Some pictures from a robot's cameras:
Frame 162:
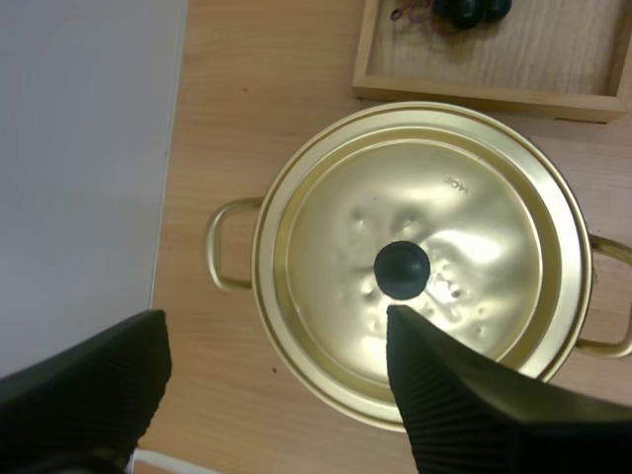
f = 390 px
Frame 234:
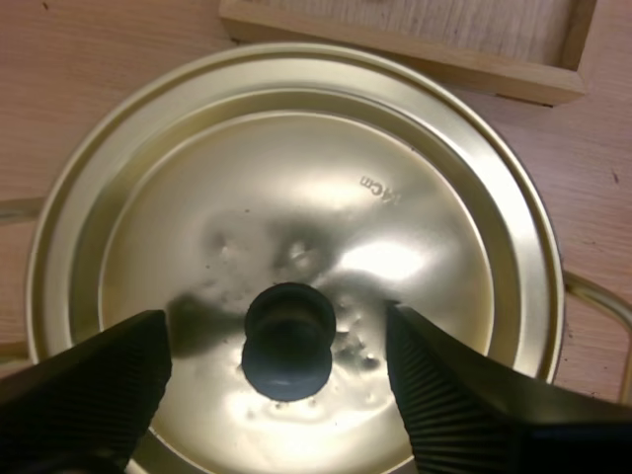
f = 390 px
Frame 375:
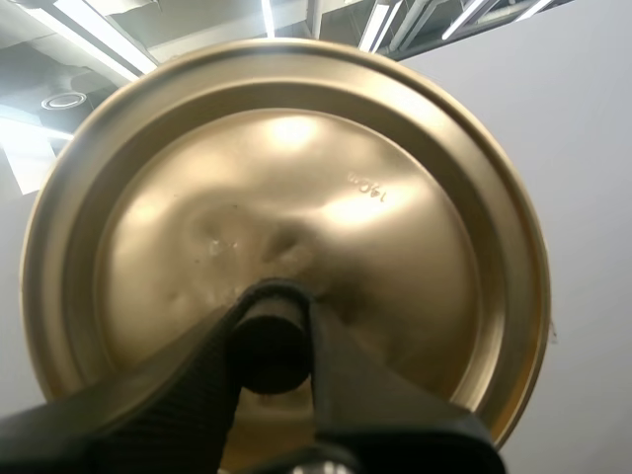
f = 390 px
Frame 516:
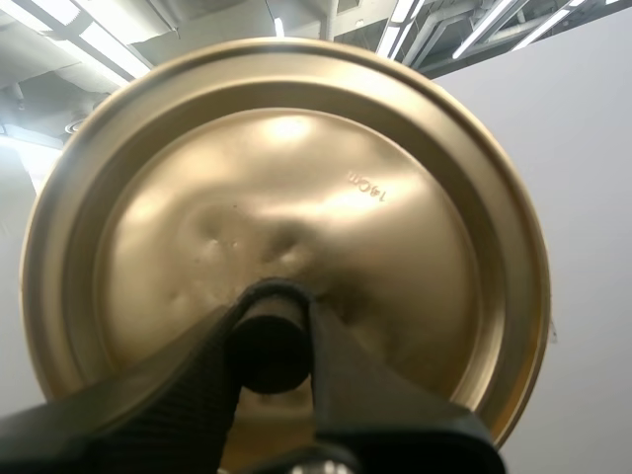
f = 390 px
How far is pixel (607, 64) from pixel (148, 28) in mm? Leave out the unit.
2318
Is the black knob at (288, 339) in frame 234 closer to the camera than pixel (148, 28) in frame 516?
Yep
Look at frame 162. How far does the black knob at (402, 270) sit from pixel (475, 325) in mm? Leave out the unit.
53
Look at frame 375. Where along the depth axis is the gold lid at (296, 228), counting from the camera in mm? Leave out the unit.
136
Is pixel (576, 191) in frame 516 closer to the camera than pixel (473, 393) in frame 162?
Nope
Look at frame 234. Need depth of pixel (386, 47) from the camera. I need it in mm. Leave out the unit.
160
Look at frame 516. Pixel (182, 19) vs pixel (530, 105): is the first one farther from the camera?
Yep
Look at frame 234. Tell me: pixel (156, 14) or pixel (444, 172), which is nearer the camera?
pixel (444, 172)
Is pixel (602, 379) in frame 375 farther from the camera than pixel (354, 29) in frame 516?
Nope
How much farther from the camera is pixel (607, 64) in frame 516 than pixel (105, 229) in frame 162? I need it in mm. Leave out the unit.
134
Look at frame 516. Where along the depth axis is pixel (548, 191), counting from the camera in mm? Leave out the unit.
407
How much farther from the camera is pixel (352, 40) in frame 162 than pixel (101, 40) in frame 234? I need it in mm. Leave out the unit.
93
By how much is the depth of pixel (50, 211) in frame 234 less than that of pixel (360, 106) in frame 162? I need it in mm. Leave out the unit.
158
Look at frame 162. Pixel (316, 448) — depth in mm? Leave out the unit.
293
